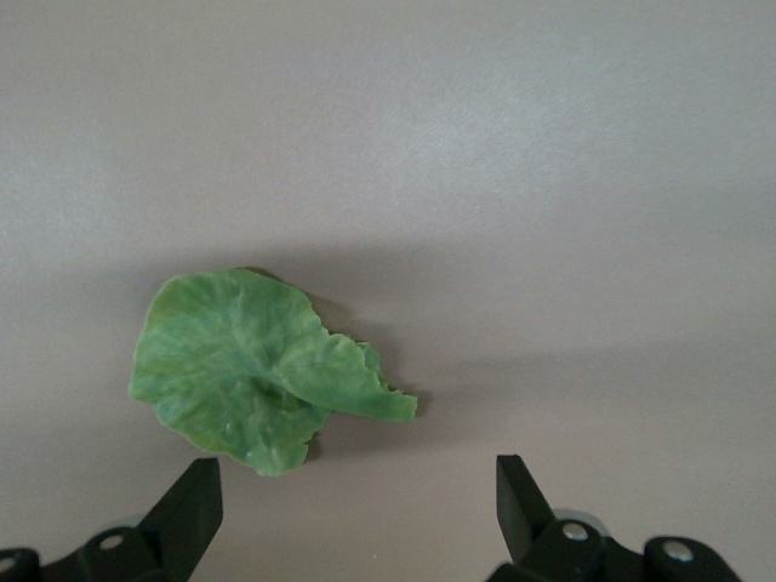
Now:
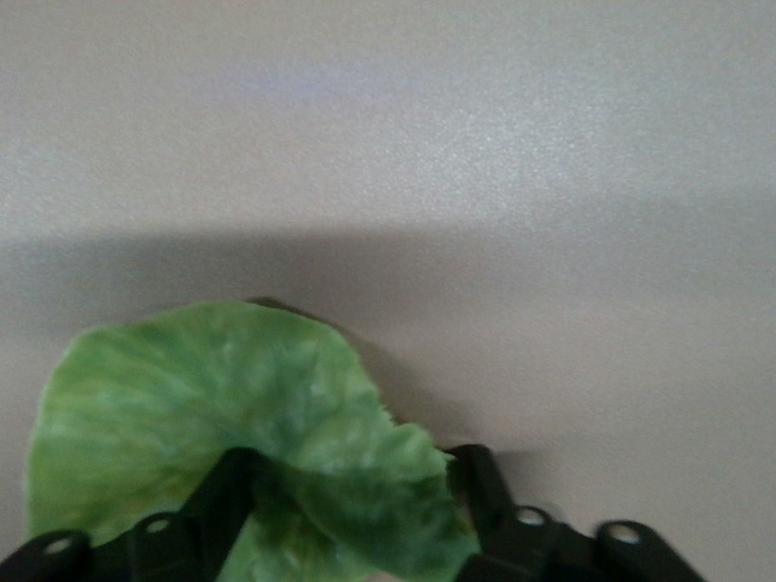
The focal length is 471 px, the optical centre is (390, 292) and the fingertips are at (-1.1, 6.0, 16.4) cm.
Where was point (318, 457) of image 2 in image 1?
[291, 361]
